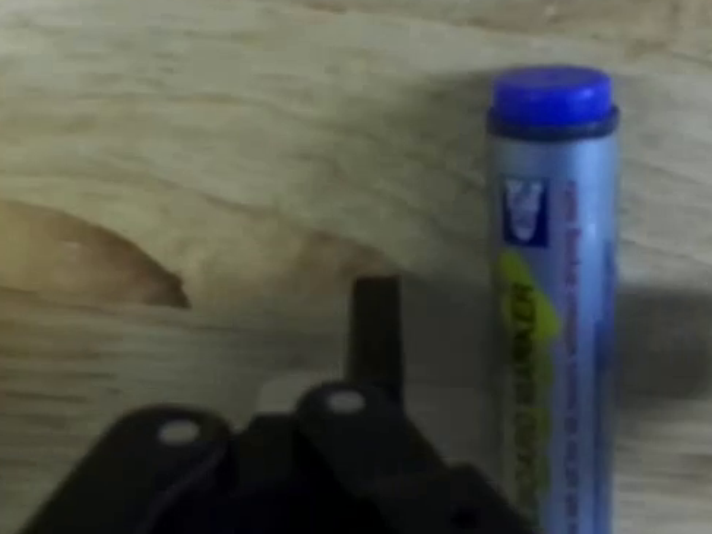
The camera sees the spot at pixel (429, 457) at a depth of 11.5 cm.
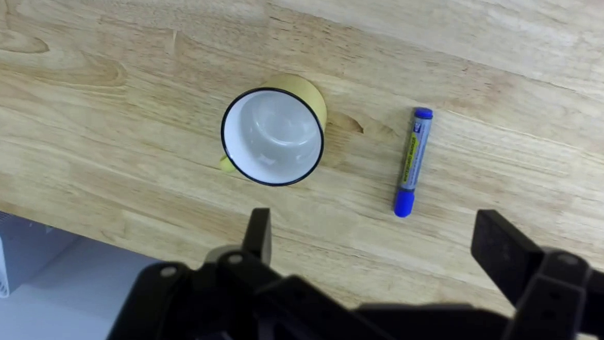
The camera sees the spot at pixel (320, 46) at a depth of 38.9 cm.
